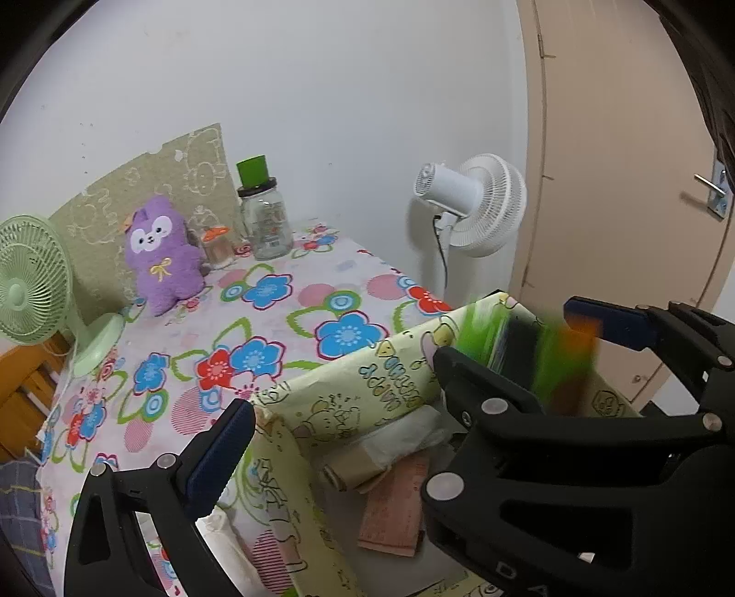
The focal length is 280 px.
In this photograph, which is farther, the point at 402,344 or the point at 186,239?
the point at 186,239

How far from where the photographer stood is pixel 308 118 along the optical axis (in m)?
0.501

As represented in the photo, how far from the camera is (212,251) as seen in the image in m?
0.477

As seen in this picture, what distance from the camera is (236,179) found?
0.499 m

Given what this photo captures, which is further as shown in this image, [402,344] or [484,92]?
[484,92]

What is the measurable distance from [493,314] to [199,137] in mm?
603

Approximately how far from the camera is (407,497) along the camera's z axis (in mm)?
169

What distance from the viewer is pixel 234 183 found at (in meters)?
0.500

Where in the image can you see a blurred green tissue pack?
[528,354]

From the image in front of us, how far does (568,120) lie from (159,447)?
1.328m

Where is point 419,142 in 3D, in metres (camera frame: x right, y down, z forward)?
(0.137, -0.501, 0.671)

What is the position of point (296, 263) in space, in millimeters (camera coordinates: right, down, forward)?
(-128, -99, 472)

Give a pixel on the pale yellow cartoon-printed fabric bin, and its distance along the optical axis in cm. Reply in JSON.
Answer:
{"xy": [367, 381], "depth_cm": 17.8}

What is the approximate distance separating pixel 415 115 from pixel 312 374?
762mm

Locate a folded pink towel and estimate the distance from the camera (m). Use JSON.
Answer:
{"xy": [398, 509], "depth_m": 0.164}

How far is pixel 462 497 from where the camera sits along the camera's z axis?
0.150ft

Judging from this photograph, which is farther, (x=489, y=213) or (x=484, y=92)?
(x=484, y=92)

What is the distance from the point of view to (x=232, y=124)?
0.423m

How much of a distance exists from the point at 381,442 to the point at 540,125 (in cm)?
117.8

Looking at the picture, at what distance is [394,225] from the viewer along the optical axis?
0.793 metres
